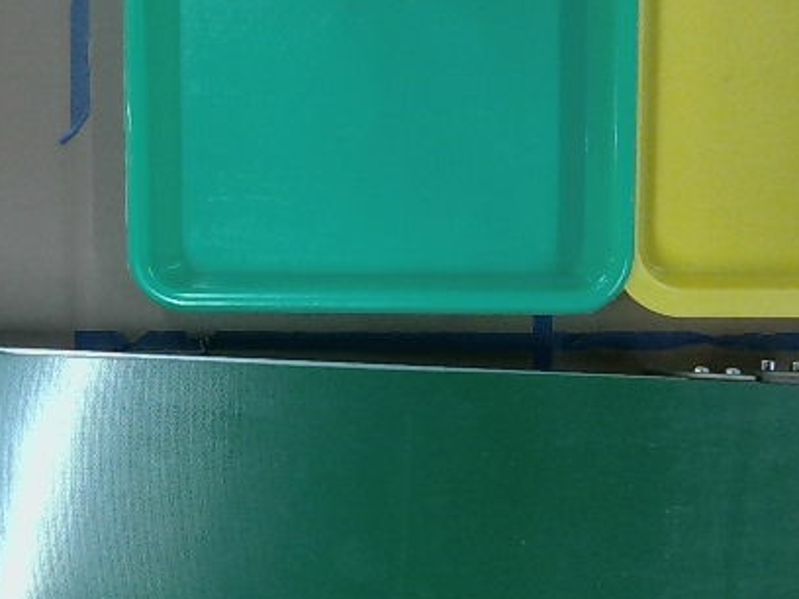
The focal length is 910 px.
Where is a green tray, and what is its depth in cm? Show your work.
Position in the image: (384, 106)
Endpoints: (128, 116), (633, 116)
Apparent size = 633 - 128 = 505 px
Actual size ≈ 24.7 cm
Distance = focal length · actual size / apparent size = 910 · 24.7 / 505 = 44.5 cm
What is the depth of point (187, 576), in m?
0.421
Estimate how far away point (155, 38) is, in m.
0.455
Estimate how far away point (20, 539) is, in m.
0.420
